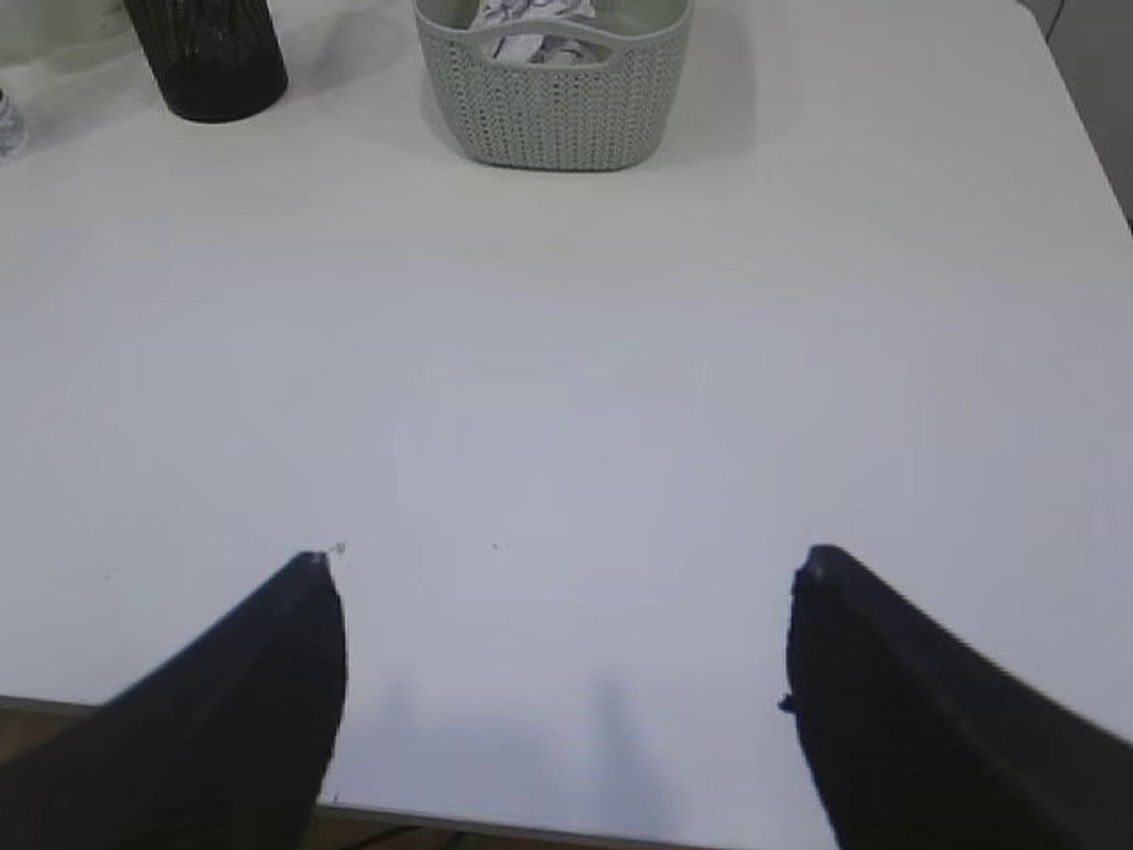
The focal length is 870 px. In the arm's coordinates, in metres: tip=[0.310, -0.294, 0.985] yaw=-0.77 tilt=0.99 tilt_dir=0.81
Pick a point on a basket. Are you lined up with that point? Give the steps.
Basket: pixel (551, 80)
Going straight down, the gripper lands at: (557, 801)
Gap right in the image ≈ 0.000 m
Gap up in the image ≈ 0.344 m
Image right, in the arm's axes = (cos(yaw), sin(yaw)) = (cos(-0.77), sin(-0.77)) = (0.718, -0.696)
Image up, in the arm's axes = (-sin(yaw), cos(yaw)) = (0.696, 0.718)
Move = gap right × image right + gap up × image up = 0.000 × (0.718, -0.696) + 0.344 × (0.696, 0.718) = (0.239, 0.247) m
New position = tip + move = (0.310, -0.294) + (0.239, 0.247) = (0.549, -0.047) m
Length of the move = √(0.239² + 0.247²) = 0.344 m
Lined up (within 0.02 m)? 0.344 ≥ 0.02, so no
